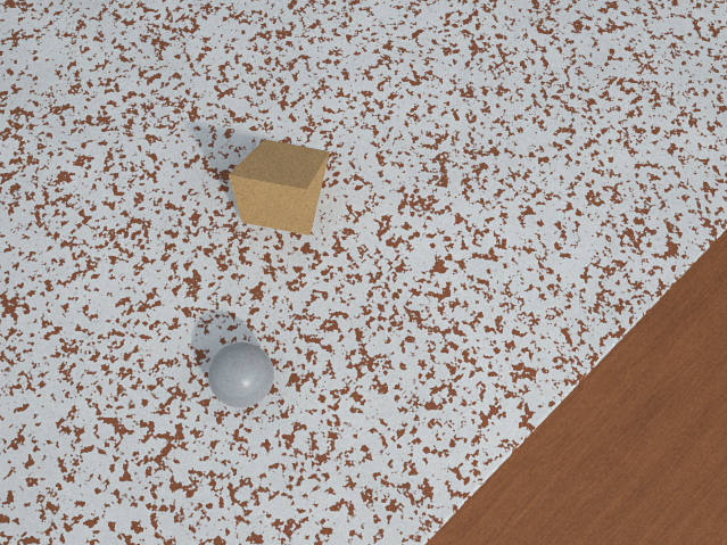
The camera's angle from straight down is 20 deg.
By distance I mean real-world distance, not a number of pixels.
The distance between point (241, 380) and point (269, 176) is 0.13 m.
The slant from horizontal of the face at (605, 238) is 0 deg.
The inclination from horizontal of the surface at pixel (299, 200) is 90 deg.
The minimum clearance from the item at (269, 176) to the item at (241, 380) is 0.09 m.
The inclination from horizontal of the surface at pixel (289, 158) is 48 deg.
